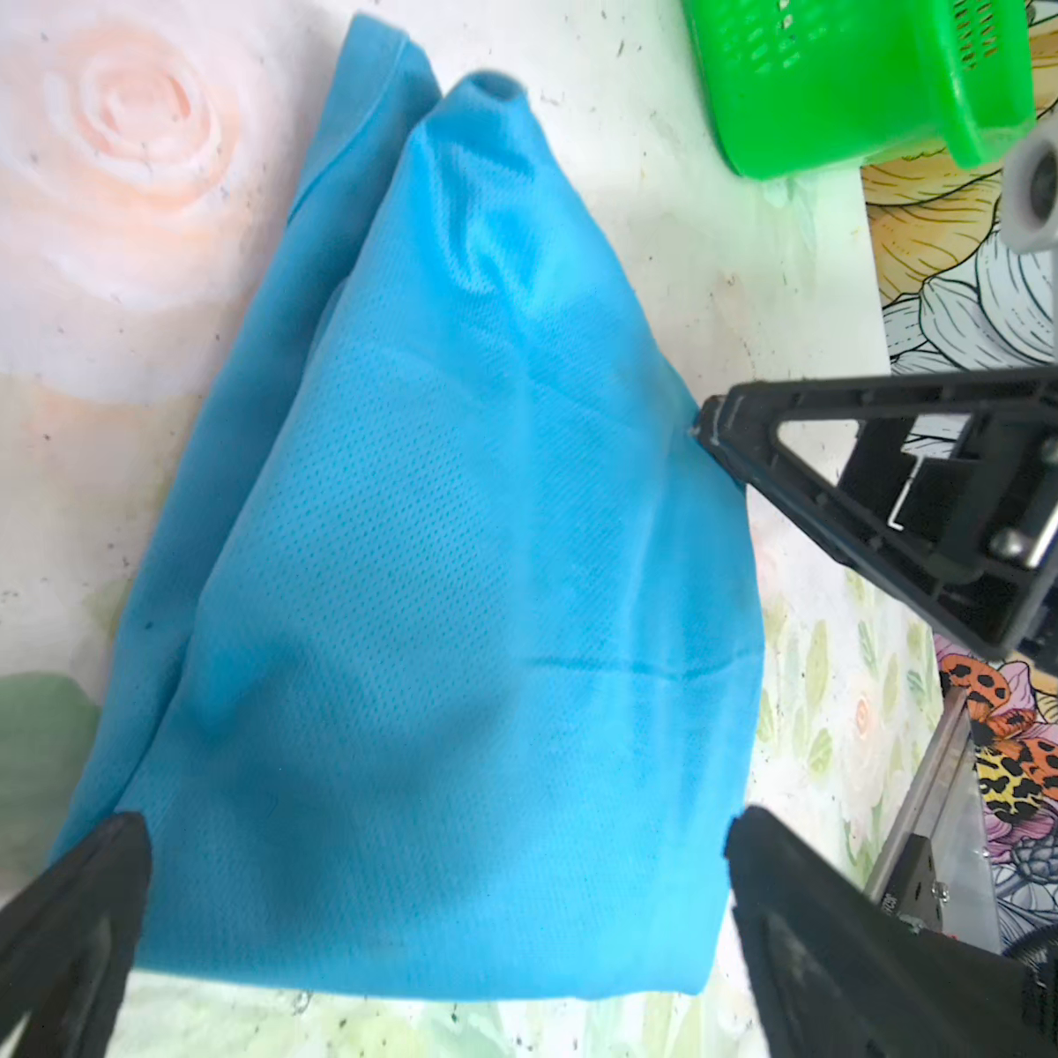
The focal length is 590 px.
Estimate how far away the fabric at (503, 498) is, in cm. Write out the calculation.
Real span ≈ 18.0 cm
Edges: (357, 996), (587, 212)
Span in the image = √((587 − 357)² + (996 − 212)²) = 817 px
Depth = focal length × real span ÷ span in the image = 590 × 18.0 ÷ 817 = 13.0 cm
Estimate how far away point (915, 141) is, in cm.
26.5
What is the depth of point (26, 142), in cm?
11.5
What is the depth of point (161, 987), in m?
0.118
